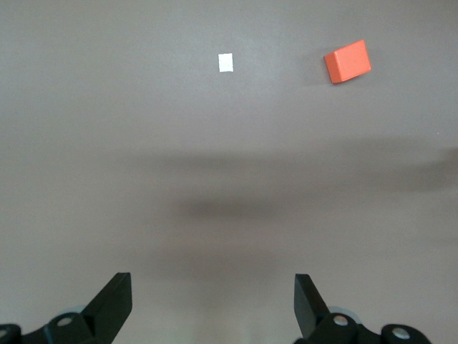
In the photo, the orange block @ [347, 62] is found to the right of the gripper.
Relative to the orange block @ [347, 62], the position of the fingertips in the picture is lower.
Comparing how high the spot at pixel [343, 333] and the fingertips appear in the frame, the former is lower.
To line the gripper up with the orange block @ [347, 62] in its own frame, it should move 19.4 centimetres to the right and 21.6 centimetres up.
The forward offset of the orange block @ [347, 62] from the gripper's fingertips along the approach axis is 29.3 centimetres.
